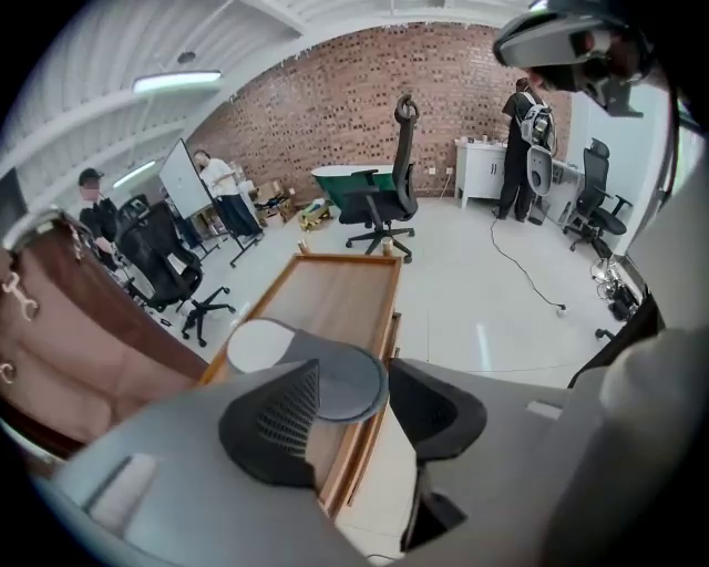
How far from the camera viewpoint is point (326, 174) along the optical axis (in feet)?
5.83

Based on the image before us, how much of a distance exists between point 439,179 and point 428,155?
0.37m

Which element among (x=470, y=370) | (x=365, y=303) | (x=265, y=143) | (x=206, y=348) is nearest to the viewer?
(x=365, y=303)

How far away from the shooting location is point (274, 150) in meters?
2.07

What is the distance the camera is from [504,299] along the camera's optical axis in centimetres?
88.2

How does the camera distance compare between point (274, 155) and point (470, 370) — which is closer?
point (470, 370)

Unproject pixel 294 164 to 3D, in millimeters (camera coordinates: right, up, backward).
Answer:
(-946, 1838, -2213)

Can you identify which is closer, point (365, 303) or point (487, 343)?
point (365, 303)

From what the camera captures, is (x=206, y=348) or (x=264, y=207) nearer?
(x=206, y=348)

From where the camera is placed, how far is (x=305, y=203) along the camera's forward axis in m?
2.67

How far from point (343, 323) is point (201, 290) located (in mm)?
2359

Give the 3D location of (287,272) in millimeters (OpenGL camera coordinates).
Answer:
(-174, 24, -413)

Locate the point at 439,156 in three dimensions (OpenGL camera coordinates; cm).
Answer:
(111.5, 166.7, -177.7)

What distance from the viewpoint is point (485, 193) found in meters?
1.60

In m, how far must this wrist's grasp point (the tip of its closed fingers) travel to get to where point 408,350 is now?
0.83

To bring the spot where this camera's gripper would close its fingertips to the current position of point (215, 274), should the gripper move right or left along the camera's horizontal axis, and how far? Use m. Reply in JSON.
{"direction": "left", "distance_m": 1.867}

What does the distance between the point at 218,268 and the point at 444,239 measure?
2.77m

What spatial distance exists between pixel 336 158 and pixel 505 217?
233.1 centimetres

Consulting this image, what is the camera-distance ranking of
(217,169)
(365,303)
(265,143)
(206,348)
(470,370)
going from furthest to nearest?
1. (265,143)
2. (217,169)
3. (206,348)
4. (470,370)
5. (365,303)

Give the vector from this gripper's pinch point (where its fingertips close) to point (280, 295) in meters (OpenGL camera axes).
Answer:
(-0.177, 0.024, -0.254)

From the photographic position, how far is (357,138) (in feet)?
6.05

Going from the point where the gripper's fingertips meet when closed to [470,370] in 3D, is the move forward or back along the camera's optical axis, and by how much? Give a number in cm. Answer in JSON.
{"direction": "forward", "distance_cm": 56.5}

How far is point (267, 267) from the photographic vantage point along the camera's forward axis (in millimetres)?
1702

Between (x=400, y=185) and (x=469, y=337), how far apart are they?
98.8 cm

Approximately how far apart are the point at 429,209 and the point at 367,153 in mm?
1152

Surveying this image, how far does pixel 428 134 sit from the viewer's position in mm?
1623

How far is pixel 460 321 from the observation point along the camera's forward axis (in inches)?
34.22
